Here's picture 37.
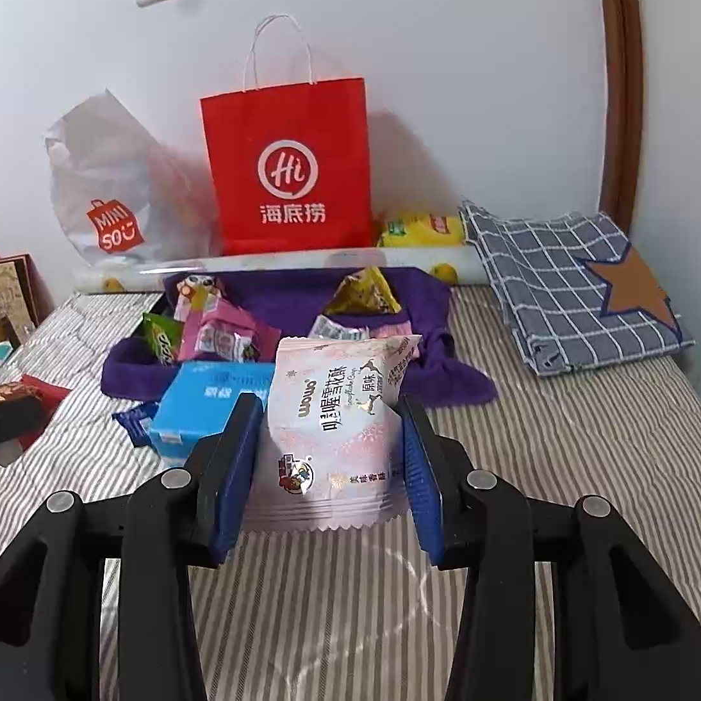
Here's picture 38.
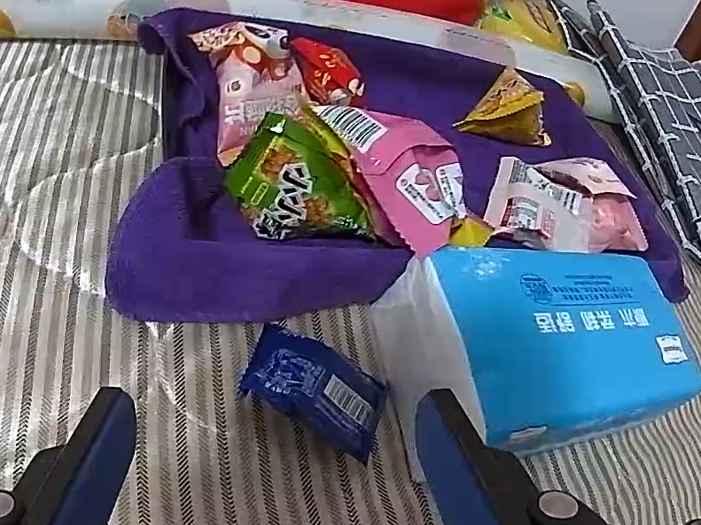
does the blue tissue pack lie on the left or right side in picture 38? right
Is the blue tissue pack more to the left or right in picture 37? left
